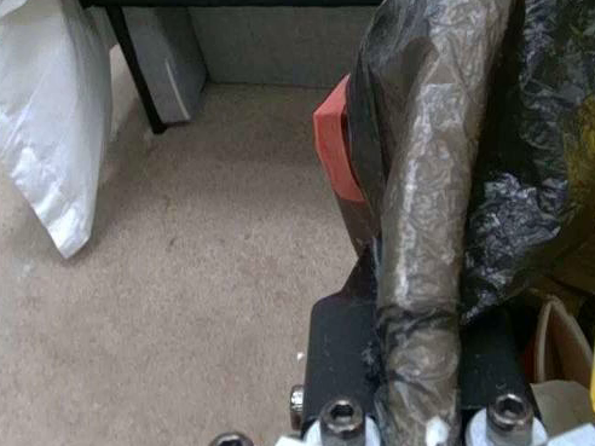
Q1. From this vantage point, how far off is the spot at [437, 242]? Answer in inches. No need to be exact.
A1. about 4 in

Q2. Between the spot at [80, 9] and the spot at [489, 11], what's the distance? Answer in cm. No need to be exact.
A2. about 68 cm

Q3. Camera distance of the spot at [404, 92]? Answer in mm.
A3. about 123 mm

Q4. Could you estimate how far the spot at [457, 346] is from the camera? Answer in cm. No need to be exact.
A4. about 10 cm

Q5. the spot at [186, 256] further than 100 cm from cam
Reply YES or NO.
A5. NO

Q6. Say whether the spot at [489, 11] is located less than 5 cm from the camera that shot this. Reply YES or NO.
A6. NO

